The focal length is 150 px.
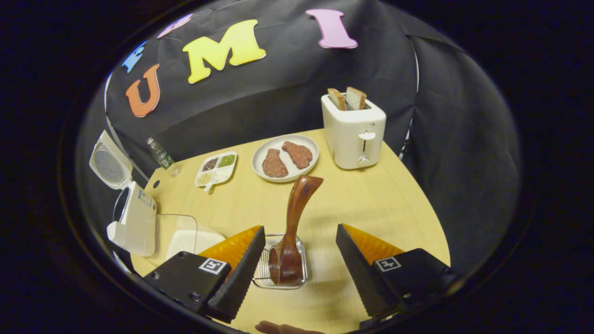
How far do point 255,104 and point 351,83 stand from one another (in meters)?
0.424

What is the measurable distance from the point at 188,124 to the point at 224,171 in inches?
14.46

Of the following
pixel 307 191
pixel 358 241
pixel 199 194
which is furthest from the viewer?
pixel 199 194

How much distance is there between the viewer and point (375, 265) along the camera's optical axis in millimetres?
64

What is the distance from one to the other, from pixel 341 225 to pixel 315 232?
0.514 ft

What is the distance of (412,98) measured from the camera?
55.7 cm

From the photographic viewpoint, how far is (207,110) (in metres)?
0.507

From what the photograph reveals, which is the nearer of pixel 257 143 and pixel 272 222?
pixel 272 222

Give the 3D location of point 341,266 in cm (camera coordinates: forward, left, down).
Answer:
(21.0, -7.6, 19.9)

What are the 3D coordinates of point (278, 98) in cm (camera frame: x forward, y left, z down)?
(53.9, 8.3, -32.4)

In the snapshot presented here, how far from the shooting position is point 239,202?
14.26 inches

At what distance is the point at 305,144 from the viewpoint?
477 mm

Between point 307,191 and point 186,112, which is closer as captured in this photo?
point 307,191

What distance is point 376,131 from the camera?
281 mm

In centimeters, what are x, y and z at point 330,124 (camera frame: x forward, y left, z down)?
(35.1, -7.7, -12.6)

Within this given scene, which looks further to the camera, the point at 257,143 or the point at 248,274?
the point at 257,143

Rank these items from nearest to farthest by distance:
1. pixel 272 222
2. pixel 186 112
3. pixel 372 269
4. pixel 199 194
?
pixel 372 269 → pixel 272 222 → pixel 199 194 → pixel 186 112

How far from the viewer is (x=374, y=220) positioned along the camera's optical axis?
0.267 m

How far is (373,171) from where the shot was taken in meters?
0.363

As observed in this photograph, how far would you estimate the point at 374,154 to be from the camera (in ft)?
1.091

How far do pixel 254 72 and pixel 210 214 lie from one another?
1.910 feet

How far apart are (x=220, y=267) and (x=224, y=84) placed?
64.9 centimetres

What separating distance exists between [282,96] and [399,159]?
501 mm
